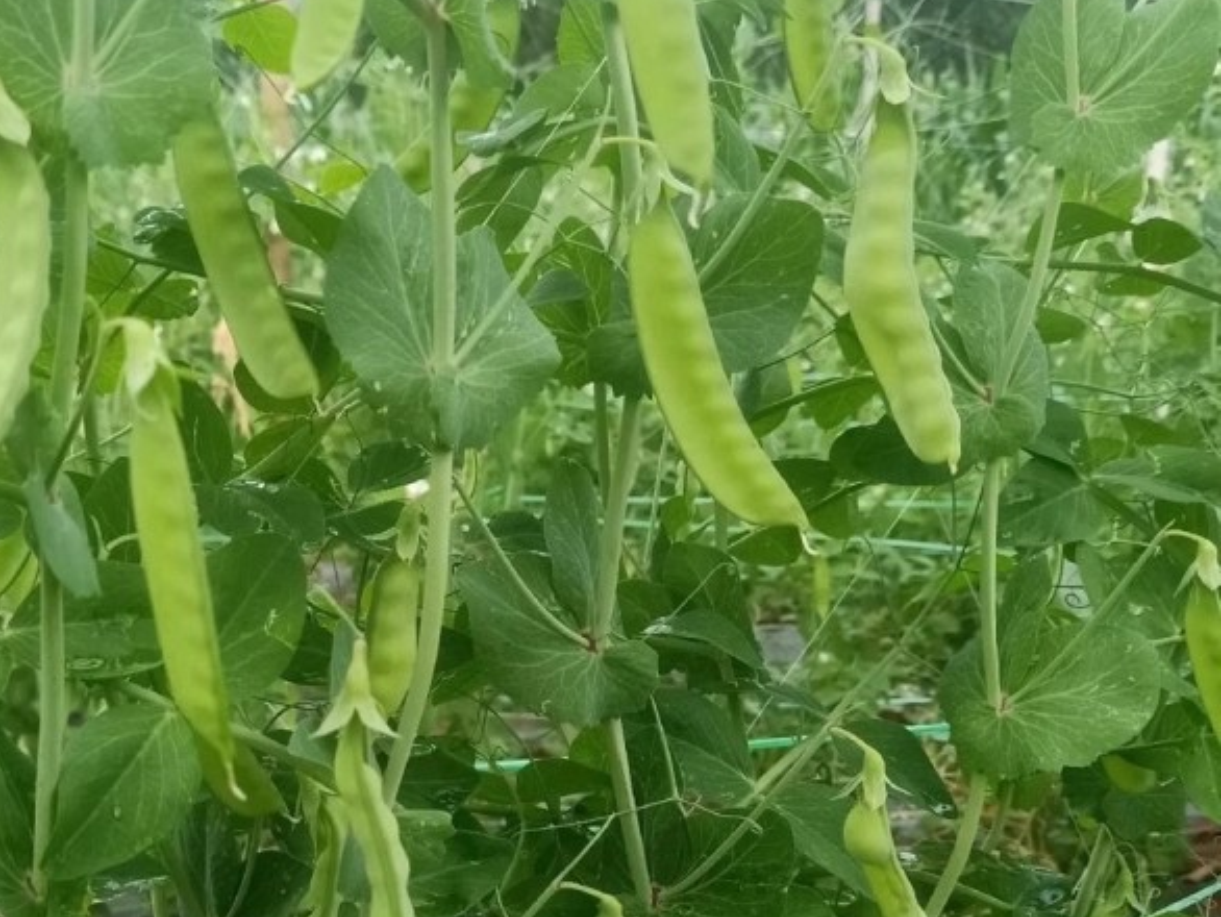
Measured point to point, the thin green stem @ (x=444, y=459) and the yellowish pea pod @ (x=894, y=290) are 95 mm apart.
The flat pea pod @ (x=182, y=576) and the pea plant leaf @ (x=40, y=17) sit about 99 mm from each other.
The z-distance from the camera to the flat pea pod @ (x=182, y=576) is 390 mm.
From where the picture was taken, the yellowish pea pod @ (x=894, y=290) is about 454 mm away.
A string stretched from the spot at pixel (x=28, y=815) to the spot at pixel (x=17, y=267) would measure 108 mm.
